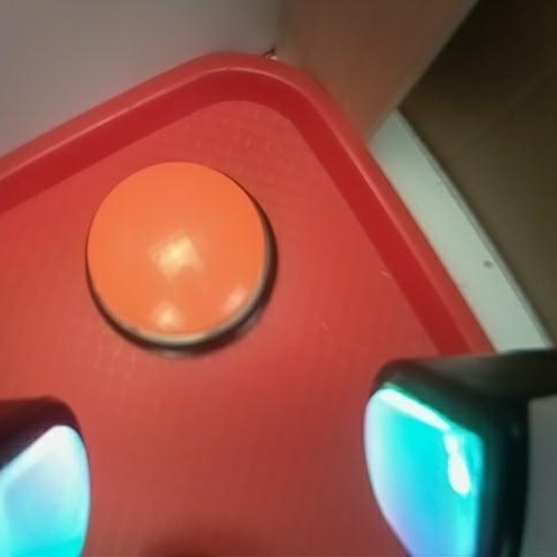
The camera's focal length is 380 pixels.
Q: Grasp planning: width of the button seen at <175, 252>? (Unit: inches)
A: About 2.9 inches
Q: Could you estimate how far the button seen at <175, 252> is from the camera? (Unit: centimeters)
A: About 15.1 centimeters
